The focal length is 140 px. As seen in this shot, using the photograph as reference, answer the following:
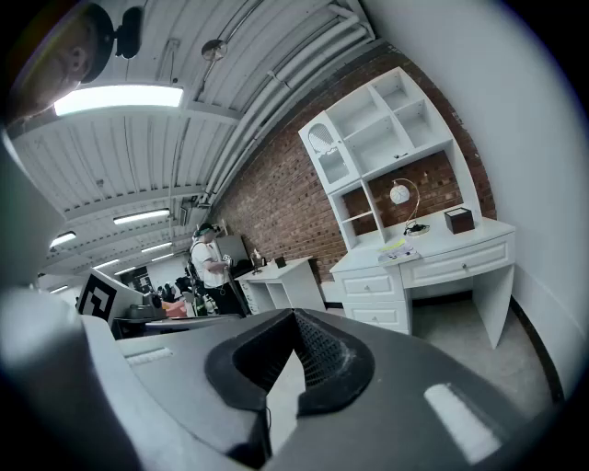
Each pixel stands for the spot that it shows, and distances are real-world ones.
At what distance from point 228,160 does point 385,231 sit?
2.384 m

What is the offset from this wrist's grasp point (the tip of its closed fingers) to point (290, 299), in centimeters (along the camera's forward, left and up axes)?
(120.8, 3.2, -55.0)

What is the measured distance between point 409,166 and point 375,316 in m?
1.166

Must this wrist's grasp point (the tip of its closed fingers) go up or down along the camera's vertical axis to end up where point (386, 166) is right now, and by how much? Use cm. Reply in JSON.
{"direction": "up", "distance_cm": 54.0}

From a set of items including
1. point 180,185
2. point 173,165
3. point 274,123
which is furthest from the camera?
point 180,185

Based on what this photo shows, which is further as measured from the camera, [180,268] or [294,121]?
[180,268]

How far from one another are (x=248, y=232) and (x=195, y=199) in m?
1.900

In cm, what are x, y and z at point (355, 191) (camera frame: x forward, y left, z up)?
(122.0, -58.3, 44.6)

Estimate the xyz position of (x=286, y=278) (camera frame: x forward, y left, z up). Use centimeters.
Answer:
(134.9, 7.6, -39.3)

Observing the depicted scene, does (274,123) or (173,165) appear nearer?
(274,123)

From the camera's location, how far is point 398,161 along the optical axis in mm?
720

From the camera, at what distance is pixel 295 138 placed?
1458 millimetres

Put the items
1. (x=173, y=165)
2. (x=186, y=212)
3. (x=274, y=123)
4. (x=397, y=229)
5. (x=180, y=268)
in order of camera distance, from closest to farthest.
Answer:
1. (x=397, y=229)
2. (x=274, y=123)
3. (x=173, y=165)
4. (x=186, y=212)
5. (x=180, y=268)

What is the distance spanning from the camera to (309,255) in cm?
176.9

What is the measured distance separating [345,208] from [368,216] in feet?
0.766

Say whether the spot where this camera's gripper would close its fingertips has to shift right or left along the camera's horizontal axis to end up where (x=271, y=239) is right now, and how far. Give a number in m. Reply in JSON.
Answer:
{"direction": "left", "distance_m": 0.362}

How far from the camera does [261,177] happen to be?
1977 millimetres

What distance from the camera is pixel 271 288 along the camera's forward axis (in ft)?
4.960

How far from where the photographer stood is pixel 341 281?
2.652 feet

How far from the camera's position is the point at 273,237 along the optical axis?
83.77 inches

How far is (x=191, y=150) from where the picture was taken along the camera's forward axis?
1.721m

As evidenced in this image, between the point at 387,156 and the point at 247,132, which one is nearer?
the point at 387,156

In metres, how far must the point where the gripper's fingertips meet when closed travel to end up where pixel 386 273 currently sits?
0.715

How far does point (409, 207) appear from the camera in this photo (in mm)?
960

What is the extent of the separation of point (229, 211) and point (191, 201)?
128.4cm

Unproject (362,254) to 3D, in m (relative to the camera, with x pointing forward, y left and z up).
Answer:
(0.899, -0.467, -0.108)

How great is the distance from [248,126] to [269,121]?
0.273m
